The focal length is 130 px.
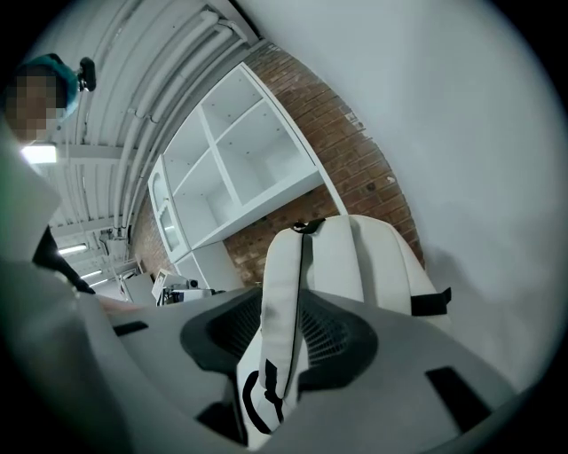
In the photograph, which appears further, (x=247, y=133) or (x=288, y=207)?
(x=288, y=207)

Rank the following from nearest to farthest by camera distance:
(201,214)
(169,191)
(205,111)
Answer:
(205,111), (169,191), (201,214)

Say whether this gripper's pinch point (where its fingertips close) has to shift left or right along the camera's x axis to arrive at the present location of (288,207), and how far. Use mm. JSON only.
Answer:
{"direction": "right", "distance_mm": 39}

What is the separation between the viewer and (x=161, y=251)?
143.3 cm

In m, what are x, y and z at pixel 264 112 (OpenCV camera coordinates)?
(-0.069, -0.417, 0.406)

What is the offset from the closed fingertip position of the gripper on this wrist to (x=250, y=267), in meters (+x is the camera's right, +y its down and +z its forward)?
(-0.207, 0.228, 0.754)

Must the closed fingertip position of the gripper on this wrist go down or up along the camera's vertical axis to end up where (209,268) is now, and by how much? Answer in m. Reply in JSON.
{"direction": "down", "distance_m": 0.178}

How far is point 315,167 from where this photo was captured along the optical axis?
0.346 meters

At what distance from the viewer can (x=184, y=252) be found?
0.609 meters

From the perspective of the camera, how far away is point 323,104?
21.61 inches

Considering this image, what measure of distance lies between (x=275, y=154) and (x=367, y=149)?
1.472 ft

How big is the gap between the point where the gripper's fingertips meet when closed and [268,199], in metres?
0.334

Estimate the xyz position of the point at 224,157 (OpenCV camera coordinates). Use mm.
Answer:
(-230, -270, 477)

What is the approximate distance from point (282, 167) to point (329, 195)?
266 mm

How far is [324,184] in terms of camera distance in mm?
621

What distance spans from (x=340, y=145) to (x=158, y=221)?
1.162 m

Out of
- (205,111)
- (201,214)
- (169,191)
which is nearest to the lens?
(205,111)

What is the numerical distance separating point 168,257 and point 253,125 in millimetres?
1791

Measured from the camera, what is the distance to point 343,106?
1.698 feet

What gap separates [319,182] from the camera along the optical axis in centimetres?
52.1

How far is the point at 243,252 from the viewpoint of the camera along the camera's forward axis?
860 millimetres

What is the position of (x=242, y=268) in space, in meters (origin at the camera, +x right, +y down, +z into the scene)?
(-0.278, 0.299, 0.888)

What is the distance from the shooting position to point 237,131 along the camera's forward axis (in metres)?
0.448

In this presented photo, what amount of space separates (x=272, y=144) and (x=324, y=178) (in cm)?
42.2

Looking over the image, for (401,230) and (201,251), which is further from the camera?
(201,251)

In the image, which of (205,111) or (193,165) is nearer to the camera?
(205,111)

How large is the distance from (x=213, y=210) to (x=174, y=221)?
260 mm
